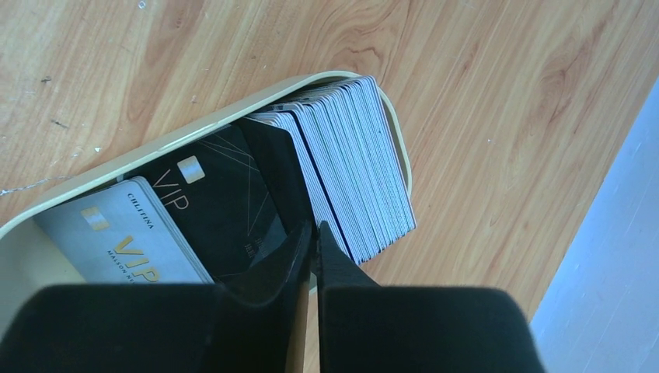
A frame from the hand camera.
### Check: the spot at (497, 248) nearer than 5 inches to camera? True or false?
False.

### Check: the spot at (282, 124) nearer than 3 inches to camera? True or false?
False.

### Check: the spot at (198, 157) nearer than 10 inches to camera? True or false?
True.

### Check: the spot at (157, 36) nearer than 13 inches to camera? True or false?
True.

